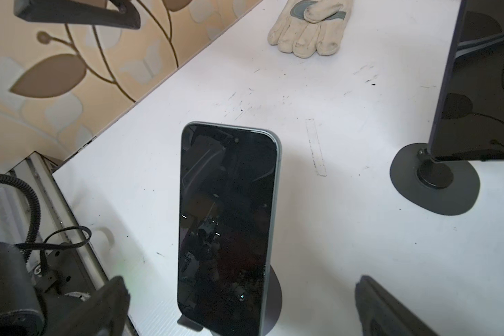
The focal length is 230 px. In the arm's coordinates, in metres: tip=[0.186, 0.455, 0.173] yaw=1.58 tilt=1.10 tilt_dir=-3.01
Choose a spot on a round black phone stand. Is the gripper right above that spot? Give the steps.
Round black phone stand: at (277, 299)
Spot straight below the gripper: (264, 310)
Gap right in the image ≈ 0.004 m
Gap up in the image ≈ 0.015 m
Image right, in the arm's axes = (cos(yaw), sin(yaw)) = (cos(1.58), sin(1.58)) = (-0.009, 1.000)
Image up, in the arm's axes = (-sin(yaw), cos(yaw)) = (-1.000, -0.009)
Move = gap right × image right + gap up × image up = 0.004 × (-0.009, 1.000) + 0.015 × (-1.000, -0.009) = (-0.015, 0.004) m
New position = tip + move = (0.186, 0.455) + (-0.015, 0.004) = (0.171, 0.459) m
Distance to move = √((-0.015)² + 0.004²) = 0.016 m
Lined up (within 0.02 m)? 0.016 < 0.02, so yes
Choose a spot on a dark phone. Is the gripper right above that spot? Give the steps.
Dark phone: at (225, 229)
Spot straight below the gripper: (264, 310)
Gap right in the image ≈ -0.020 m
Gap up in the image ≈ 0.042 m
Image right, in the arm's axes = (cos(yaw), sin(yaw)) = (cos(1.58), sin(1.58)) = (-0.009, 1.000)
Image up, in the arm's axes = (-sin(yaw), cos(yaw)) = (-1.000, -0.009)
Move = gap right × image right + gap up × image up = -0.020 × (-0.009, 1.000) + 0.042 × (-1.000, -0.009) = (-0.042, -0.020) m
New position = tip + move = (0.186, 0.455) + (-0.042, -0.020) = (0.144, 0.435) m
Distance to move = √((-0.042)² + (-0.020)²) = 0.047 m
Lined up (within 0.02 m)? 0.047 ≥ 0.02, so no
